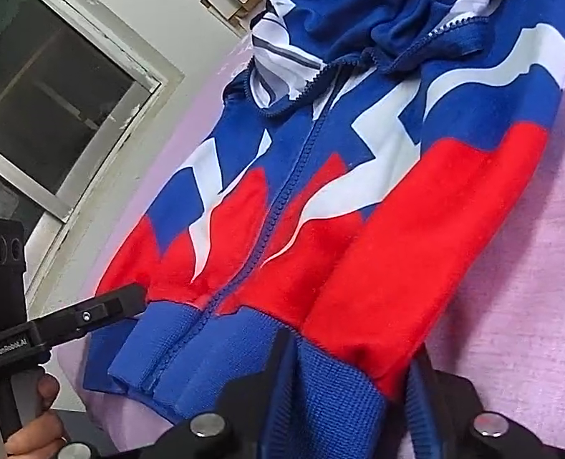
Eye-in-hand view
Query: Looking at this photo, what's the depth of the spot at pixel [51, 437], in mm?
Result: Approx. 206mm
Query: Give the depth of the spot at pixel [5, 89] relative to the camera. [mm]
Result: Approx. 1169mm
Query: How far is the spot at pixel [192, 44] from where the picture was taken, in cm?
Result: Approx. 143.7cm
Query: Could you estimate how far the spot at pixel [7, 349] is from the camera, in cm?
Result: Approx. 19.8cm
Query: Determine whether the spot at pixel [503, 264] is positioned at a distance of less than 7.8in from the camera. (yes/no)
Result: Yes
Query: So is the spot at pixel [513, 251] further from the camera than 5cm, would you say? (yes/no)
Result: Yes
